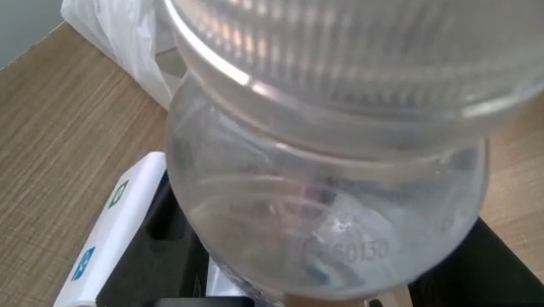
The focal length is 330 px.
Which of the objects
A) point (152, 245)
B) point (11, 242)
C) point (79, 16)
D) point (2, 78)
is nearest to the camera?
point (152, 245)

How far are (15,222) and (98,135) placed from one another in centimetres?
7.9

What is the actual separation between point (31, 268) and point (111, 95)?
0.138m

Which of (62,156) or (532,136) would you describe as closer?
(62,156)

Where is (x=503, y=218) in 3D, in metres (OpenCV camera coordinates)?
(0.273, 0.076, 0.391)

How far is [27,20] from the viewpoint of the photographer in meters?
0.947

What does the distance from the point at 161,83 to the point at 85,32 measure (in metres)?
0.109

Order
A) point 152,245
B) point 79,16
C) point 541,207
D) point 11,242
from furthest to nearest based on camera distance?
point 541,207 → point 79,16 → point 11,242 → point 152,245

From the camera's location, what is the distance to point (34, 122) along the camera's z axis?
0.219 m

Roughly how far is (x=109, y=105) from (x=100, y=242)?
12.5 cm

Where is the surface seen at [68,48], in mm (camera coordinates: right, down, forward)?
(-161, -83, 258)

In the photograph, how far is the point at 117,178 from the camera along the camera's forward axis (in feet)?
0.781

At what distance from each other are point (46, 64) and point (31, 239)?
0.130 m

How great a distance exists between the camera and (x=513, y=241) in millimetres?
371

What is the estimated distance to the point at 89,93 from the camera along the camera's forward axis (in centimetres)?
25.4

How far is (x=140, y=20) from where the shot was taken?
0.224 meters

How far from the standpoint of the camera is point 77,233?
20.7cm

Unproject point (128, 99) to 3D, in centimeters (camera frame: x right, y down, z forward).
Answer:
(-11.9, -4.5, 27.2)

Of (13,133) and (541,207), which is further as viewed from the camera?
(541,207)

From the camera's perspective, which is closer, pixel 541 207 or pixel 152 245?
pixel 152 245

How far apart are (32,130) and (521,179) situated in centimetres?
48.0

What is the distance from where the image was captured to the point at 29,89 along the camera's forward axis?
0.742 ft

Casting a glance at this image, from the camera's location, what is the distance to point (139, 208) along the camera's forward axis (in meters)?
0.181
